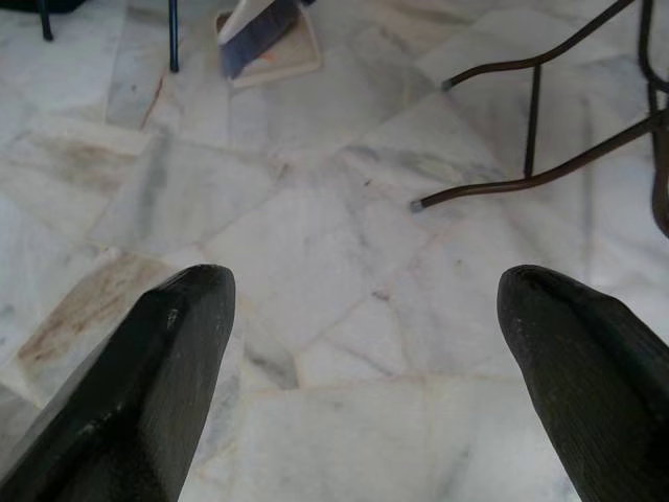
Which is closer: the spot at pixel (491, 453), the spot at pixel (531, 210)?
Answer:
The closer one is the spot at pixel (491, 453).
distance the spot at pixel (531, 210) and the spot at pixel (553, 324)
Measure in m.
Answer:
Around 0.981 metres, point to point.
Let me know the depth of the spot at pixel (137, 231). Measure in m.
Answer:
Close to 0.940 metres.
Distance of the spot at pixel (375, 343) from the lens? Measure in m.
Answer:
Roughly 0.816 metres from the viewpoint.
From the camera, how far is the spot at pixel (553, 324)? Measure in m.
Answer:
The spot at pixel (553, 324) sits about 0.078 metres away.
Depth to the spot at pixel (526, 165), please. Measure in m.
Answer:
That's 0.859 metres.
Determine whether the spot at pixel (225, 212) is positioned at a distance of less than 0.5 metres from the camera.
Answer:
no
